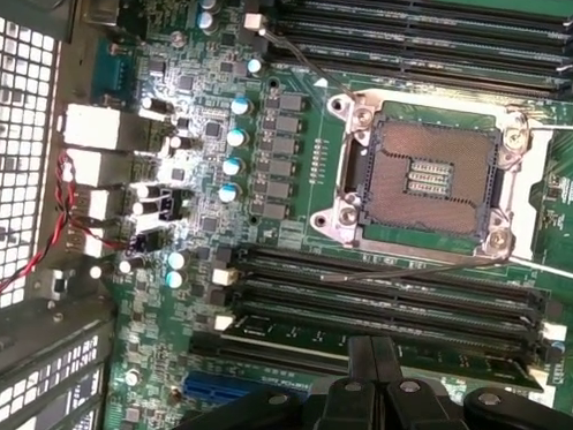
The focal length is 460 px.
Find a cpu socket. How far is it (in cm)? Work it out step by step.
Pixel: (415, 174)
Edges: (339, 163), (528, 192)
Span in pixels = √((528 - 339)² + (192 - 163)²) = 191 px
Physical span ≈ 8.6 cm
Distance from the camera = focal length × physical span / span in pixels = 460 × 8.6 / 191 = 20.7 cm
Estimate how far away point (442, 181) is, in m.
0.213
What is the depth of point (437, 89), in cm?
21.3
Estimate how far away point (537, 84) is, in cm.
20.6
